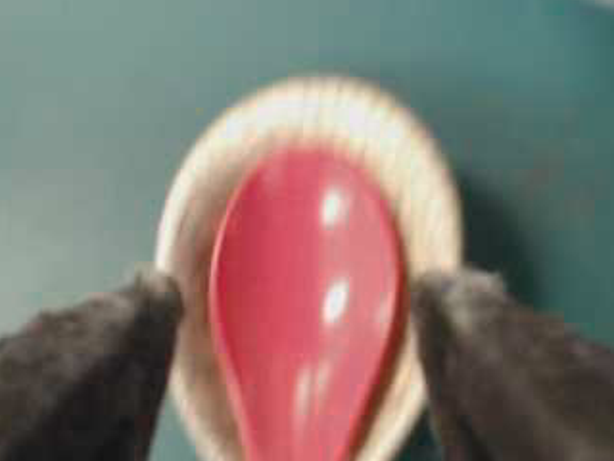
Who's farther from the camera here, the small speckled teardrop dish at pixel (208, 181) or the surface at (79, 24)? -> Probably the surface at (79, 24).
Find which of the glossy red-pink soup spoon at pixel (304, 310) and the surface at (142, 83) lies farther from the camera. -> I'd go with the surface at (142, 83).
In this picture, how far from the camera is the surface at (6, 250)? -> I'd say 293 millimeters.
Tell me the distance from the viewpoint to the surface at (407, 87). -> Approximately 289 millimeters.
